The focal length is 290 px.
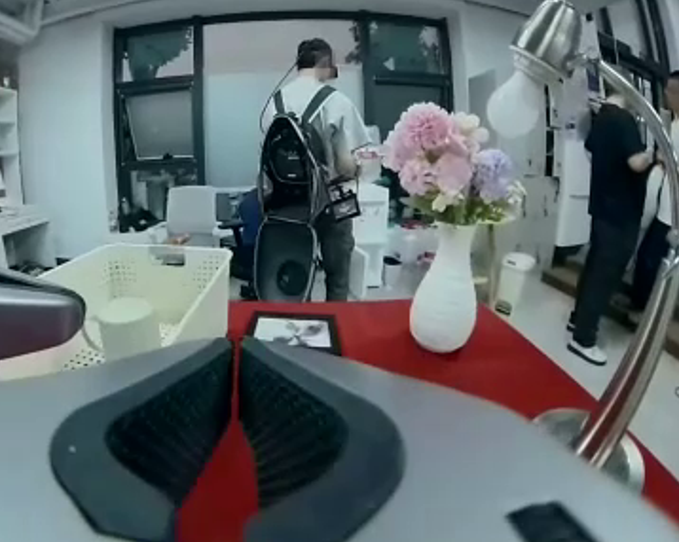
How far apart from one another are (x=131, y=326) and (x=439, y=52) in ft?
11.402

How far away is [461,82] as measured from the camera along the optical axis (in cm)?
245.9

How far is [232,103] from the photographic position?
228.8 cm

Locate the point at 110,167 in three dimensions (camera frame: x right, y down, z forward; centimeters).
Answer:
(-216.5, -93.2, 204.6)

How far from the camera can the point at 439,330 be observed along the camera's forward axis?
1.528ft

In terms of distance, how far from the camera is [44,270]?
1791 millimetres

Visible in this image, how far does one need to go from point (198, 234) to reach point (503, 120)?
2.375 metres

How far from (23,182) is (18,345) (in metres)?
3.453

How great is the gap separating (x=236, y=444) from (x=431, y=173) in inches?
14.57

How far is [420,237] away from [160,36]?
10.538 feet

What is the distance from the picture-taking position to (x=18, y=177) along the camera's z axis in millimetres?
1457

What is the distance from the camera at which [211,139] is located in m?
2.363

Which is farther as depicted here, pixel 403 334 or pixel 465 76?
pixel 465 76

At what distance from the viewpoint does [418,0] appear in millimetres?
2034

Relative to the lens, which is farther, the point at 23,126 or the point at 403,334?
the point at 23,126

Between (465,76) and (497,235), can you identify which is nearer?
(497,235)

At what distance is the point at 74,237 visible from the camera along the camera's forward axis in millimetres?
2040

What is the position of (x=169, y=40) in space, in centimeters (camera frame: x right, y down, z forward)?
(-154.5, -225.6, 188.3)

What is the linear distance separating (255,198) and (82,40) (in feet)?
7.783

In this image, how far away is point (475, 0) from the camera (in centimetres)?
207.0

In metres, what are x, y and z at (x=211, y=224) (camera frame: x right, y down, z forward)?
(-1.061, -0.367, 2.230)
